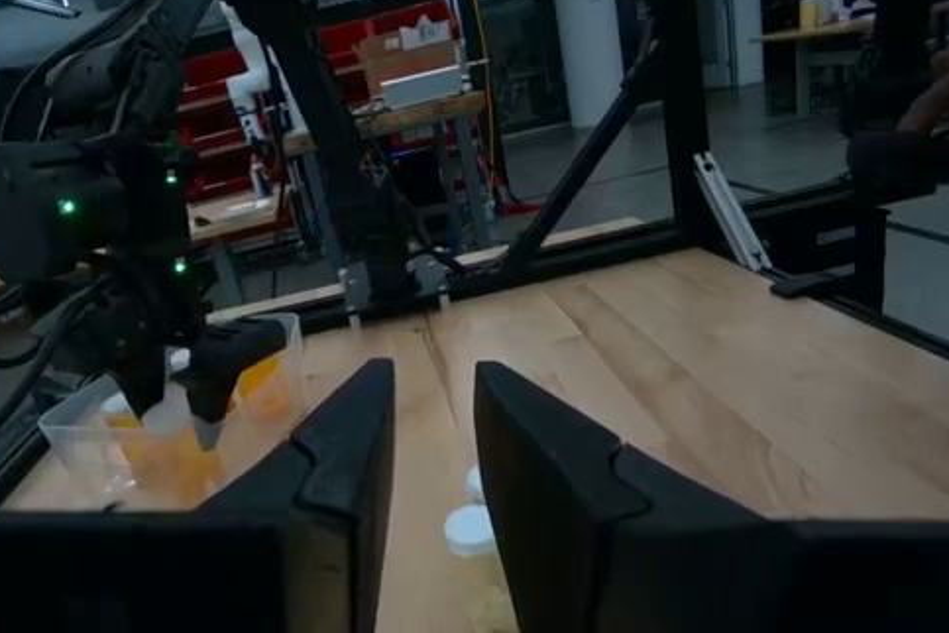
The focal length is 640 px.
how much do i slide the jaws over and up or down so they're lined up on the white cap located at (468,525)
right 1.3 inches, down 7.2 inches
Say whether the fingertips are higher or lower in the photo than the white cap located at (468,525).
higher
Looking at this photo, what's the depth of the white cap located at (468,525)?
13.5 inches
